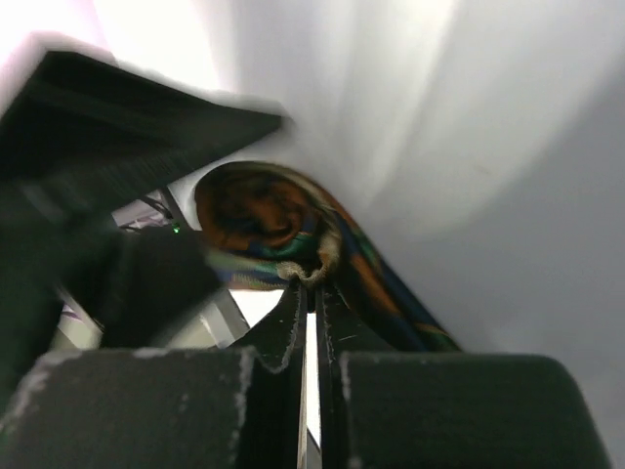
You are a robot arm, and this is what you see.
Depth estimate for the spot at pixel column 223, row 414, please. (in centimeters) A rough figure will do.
3 cm.
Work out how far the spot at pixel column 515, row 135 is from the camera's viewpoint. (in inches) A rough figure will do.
That's 3 in.
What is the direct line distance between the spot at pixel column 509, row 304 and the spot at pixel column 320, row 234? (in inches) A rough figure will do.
The distance is about 3 in.
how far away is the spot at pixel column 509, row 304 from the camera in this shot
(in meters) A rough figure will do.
Looks like 0.09 m.
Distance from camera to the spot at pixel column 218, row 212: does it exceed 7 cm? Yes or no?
Yes
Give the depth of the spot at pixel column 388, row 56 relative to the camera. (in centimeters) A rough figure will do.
Maybe 9 cm.
